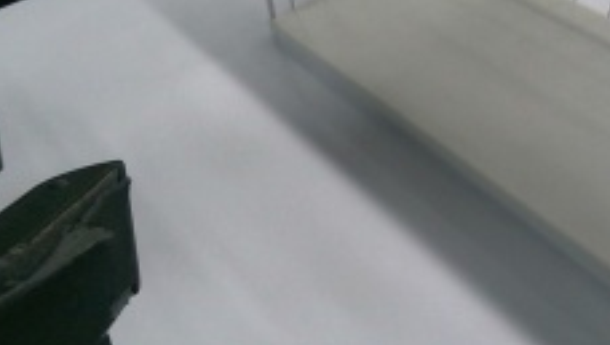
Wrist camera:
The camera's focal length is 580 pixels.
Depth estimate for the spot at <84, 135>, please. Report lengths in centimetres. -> 36.0 centimetres
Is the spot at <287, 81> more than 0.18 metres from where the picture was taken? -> yes
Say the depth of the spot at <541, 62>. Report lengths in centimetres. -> 32.5 centimetres
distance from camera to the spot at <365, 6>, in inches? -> 15.1 inches
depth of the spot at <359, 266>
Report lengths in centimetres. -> 27.6 centimetres
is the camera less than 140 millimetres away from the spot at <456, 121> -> no
